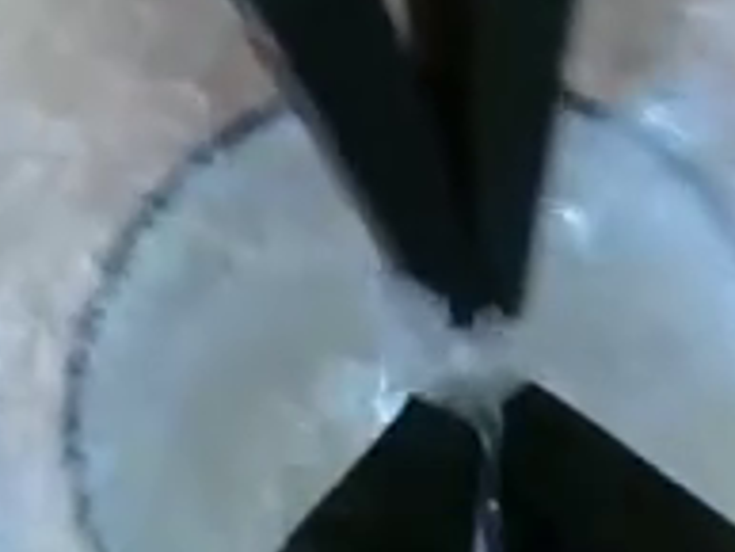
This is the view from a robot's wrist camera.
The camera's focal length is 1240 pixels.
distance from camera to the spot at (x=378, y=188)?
The spot at (x=378, y=188) sits about 11.1 cm away.
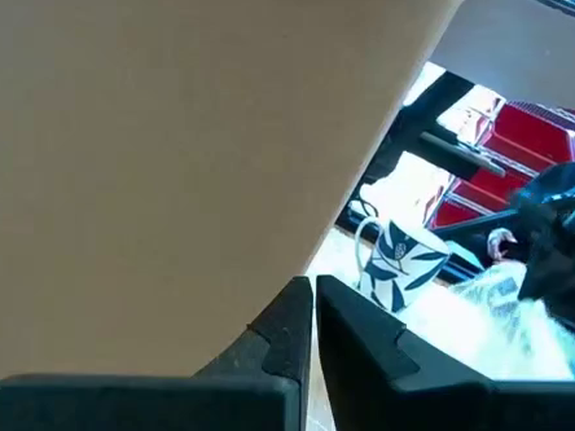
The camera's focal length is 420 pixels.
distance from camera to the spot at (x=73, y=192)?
The spot at (x=73, y=192) sits about 15.2 cm away.
